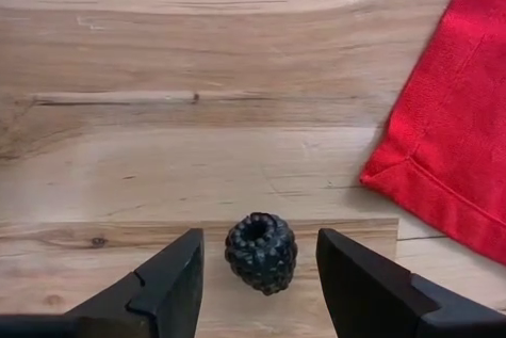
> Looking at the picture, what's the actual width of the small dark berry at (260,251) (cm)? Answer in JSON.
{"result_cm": 2.6}
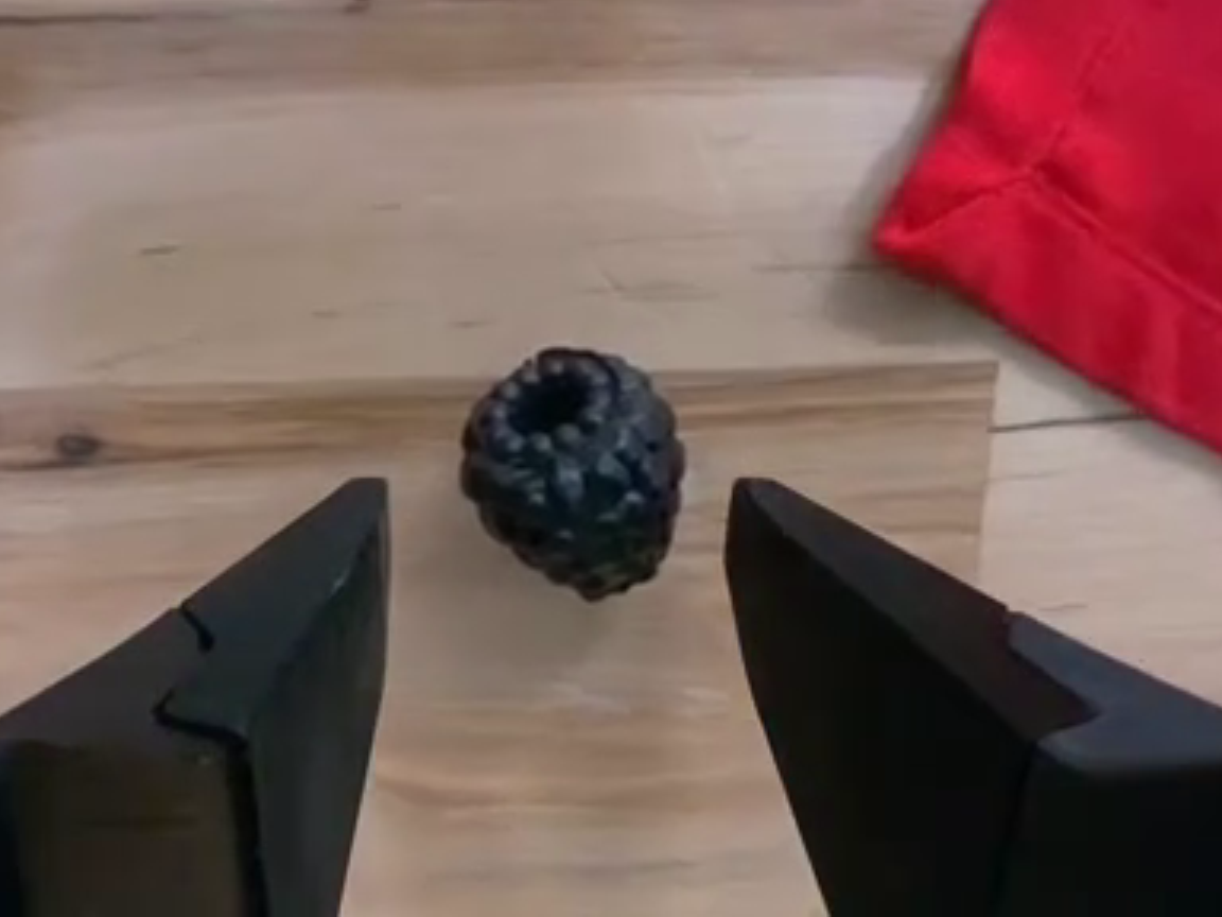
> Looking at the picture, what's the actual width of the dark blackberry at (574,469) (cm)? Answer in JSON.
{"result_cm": 2.4}
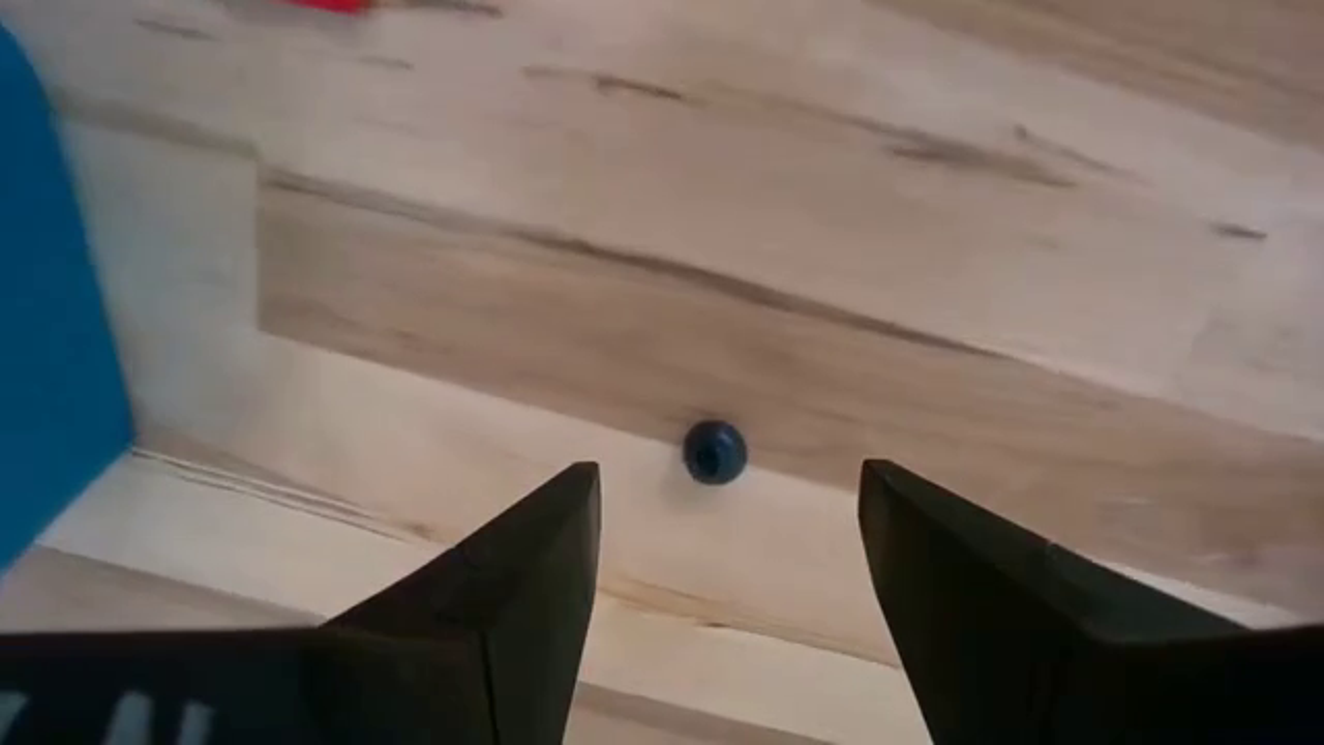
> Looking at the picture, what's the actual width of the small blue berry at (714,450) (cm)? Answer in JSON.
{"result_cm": 1.6}
